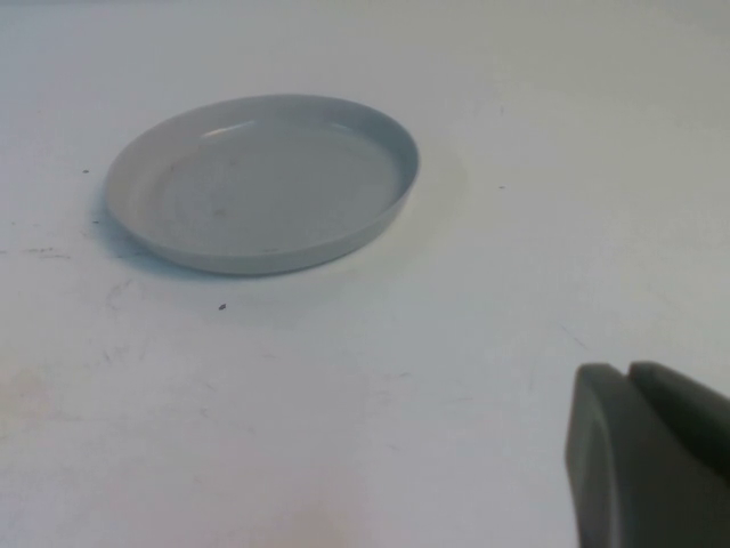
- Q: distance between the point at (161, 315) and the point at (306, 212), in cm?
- roughly 10.8 centimeters
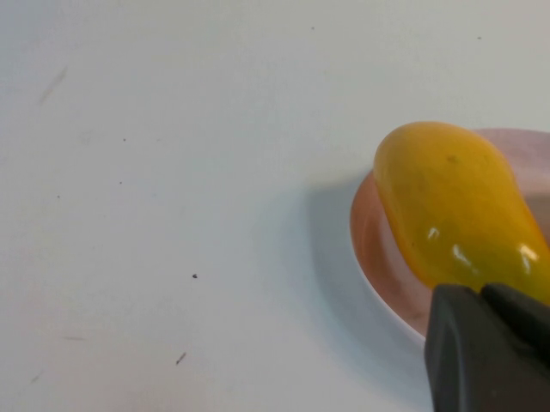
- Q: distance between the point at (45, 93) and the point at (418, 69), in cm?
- roughly 31.3 centimeters
